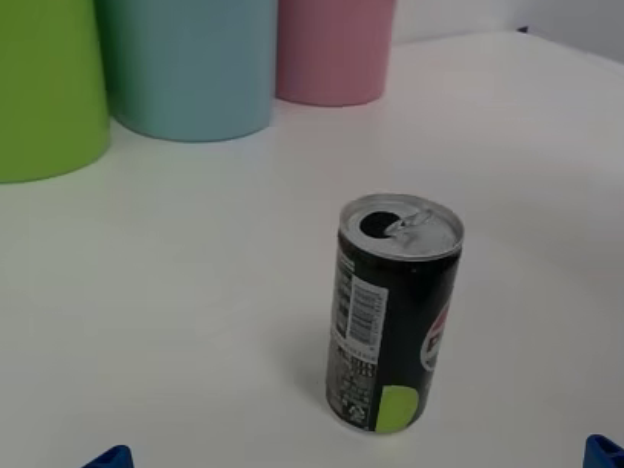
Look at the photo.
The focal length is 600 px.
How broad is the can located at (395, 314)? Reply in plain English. Width-wise, the can located at (395, 314) comes in at 4.9 cm.
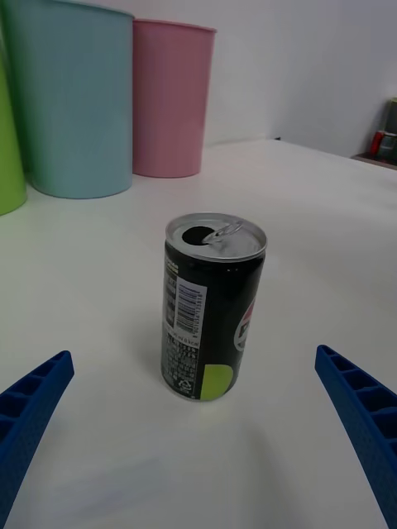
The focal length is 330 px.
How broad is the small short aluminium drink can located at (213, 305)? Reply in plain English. Width-wise, the small short aluminium drink can located at (213, 305) comes in at 4.8 cm.
